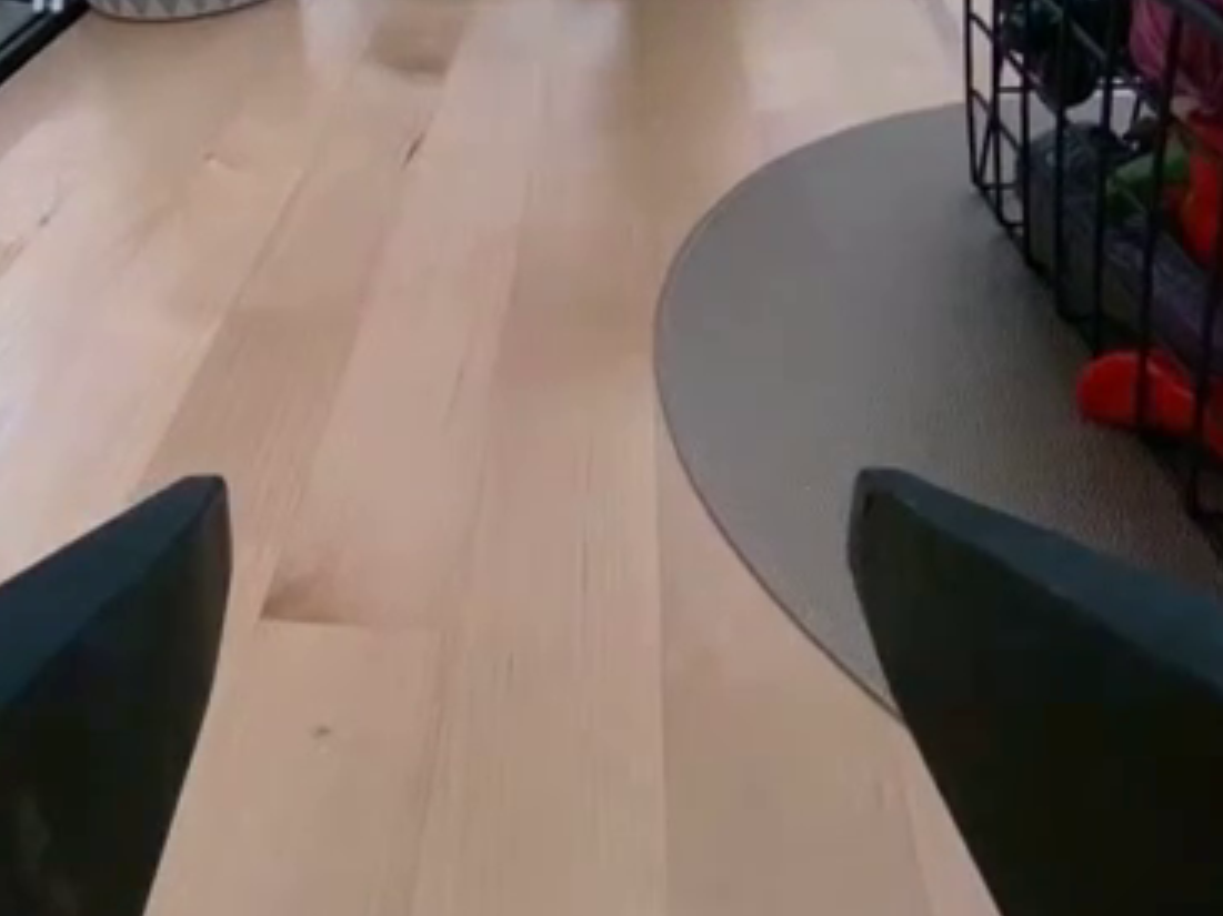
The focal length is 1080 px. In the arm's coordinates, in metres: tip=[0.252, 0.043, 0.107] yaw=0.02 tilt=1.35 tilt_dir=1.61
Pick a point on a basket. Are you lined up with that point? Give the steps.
Basket: at (1164, 258)
Going straight down, the gripper lands: below the picture
Gap right in the picture ≈ 0.162 m
Gap up in the picture ≈ 0.156 m
Picture right, in the arm's axes = (cos(yaw), sin(yaw)) = (cos(0.02), sin(0.02)) = (1.000, 0.020)
Picture up, in the arm's axes = (-sin(yaw), cos(yaw)) = (-0.020, 1.000)
Move = gap right · picture right + gap up · picture up = 0.162 · (1.000, 0.020) + 0.156 · (-0.020, 1.000) = (0.159, 0.159) m
Target = tip + move = (0.252, 0.043) + (0.159, 0.159) = (0.411, 0.202) m
Distance to move = √(0.159² + 0.159²) = 0.225 m
Lined up (within 0.02 m)? 0.225 ≥ 0.02, so no
